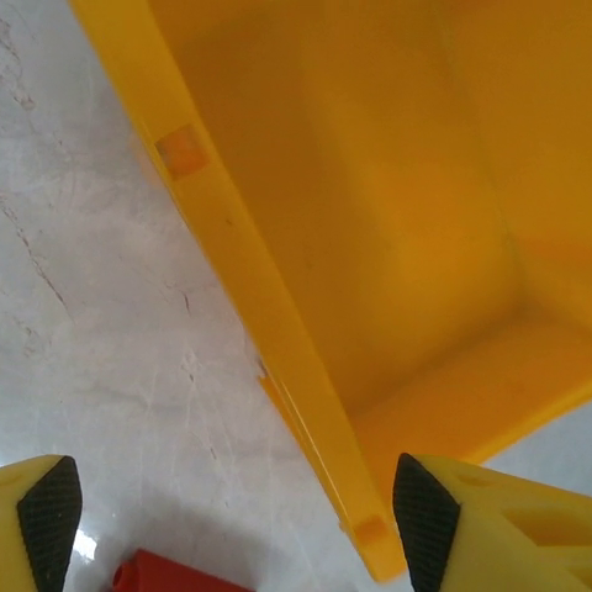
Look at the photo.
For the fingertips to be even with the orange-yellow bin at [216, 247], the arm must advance 0.9 centimetres.
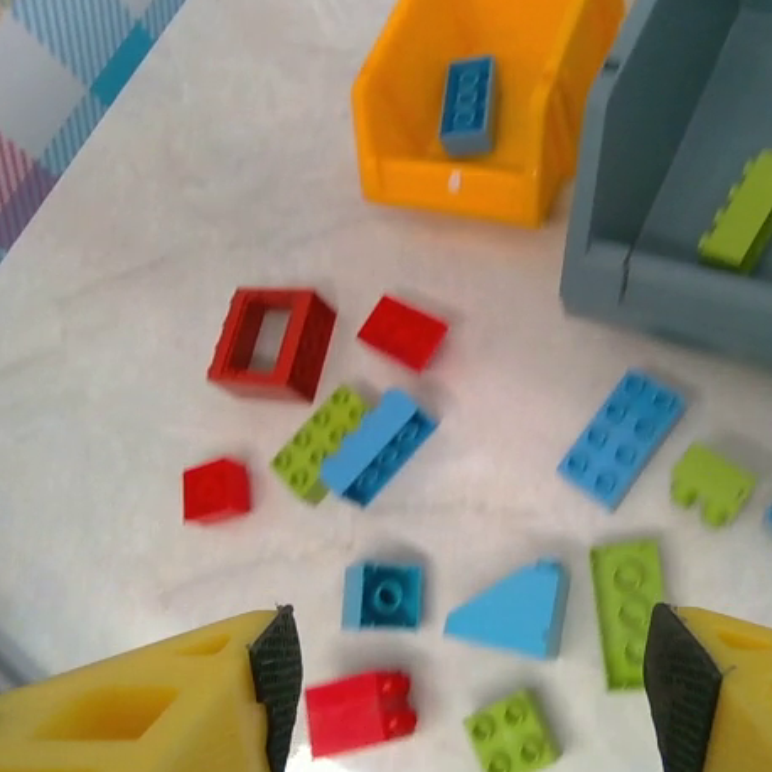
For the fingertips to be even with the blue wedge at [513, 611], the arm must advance 15.3 centimetres.
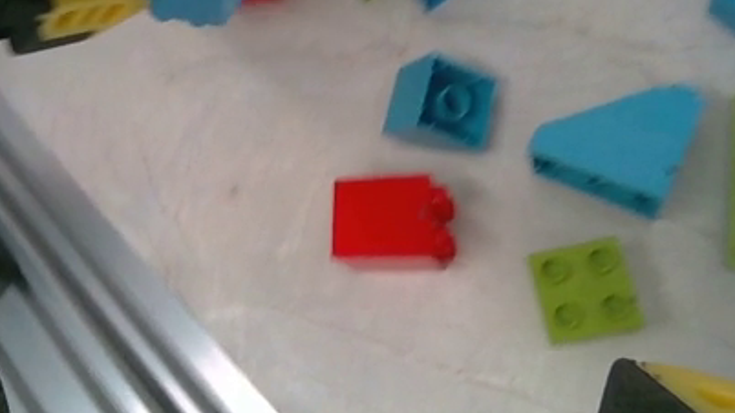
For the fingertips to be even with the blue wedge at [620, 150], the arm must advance 15.1 centimetres.
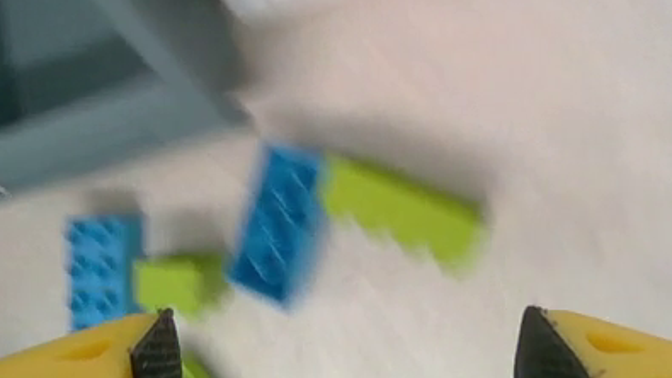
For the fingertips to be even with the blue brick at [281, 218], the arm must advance 16.3 centimetres.
